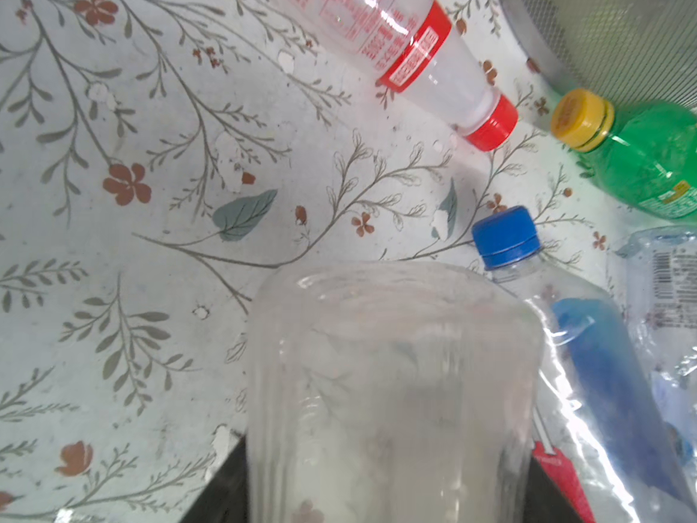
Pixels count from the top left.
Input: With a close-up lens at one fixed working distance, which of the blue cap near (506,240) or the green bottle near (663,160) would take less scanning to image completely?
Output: The blue cap
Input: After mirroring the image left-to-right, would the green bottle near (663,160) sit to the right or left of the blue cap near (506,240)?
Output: Left
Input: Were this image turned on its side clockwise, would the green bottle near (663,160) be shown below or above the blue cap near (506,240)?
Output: Below
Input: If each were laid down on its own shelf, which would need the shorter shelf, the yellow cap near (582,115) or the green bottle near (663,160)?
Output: The yellow cap
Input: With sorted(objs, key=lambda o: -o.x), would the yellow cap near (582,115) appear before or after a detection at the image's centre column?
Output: Before
